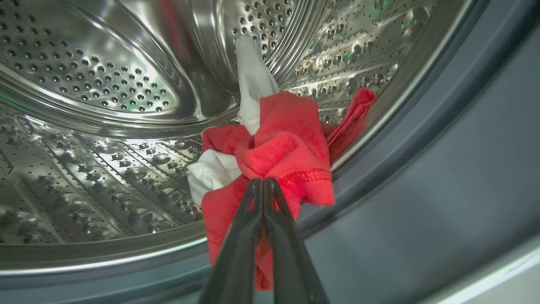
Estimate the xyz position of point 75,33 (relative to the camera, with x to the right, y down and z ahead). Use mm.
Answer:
(-236, -155, 235)

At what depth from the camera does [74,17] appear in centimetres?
22.7

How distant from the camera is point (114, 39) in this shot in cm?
25.8

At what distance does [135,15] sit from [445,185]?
35.7 cm

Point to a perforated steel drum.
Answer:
[106,71]

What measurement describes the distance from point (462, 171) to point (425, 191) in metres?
0.020

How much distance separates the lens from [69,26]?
0.230 meters

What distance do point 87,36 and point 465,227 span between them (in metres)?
0.400

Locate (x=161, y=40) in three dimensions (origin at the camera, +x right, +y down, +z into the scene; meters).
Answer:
(-0.148, -0.164, 0.275)

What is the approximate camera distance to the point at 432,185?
115 millimetres

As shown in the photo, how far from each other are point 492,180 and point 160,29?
356 mm

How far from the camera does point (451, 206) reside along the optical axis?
10.6 centimetres

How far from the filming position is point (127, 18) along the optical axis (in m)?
0.249

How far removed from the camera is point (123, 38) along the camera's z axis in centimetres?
26.3

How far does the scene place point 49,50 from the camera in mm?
231
